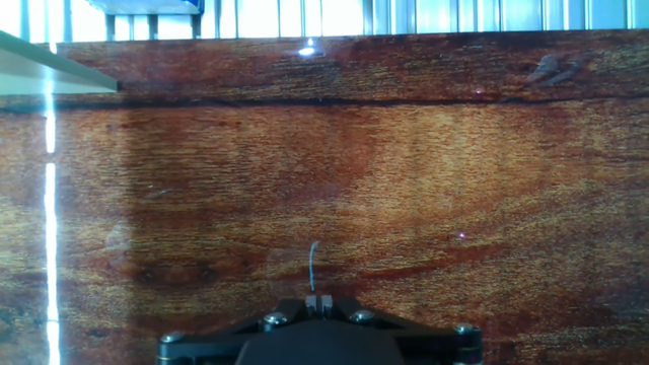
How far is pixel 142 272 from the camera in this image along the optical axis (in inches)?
16.71

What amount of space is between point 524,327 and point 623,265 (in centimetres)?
10.7

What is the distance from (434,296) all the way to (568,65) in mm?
245

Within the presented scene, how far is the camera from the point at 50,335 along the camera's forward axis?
425 millimetres

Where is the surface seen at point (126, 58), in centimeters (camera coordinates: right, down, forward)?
(-18.5, -11.0, 42.4)

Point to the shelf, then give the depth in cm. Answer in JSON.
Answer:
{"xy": [42, 61], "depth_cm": 30.7}

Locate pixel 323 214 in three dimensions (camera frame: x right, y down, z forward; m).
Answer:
(-0.003, 0.034, 0.423)

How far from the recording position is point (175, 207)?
424 millimetres

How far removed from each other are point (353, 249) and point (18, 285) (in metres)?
0.31

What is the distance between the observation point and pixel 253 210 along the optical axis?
42.4 cm

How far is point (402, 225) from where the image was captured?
42.3 centimetres

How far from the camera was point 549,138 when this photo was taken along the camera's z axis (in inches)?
16.63

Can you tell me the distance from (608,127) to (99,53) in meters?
0.47

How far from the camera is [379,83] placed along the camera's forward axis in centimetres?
42.3

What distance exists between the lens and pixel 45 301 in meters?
0.42
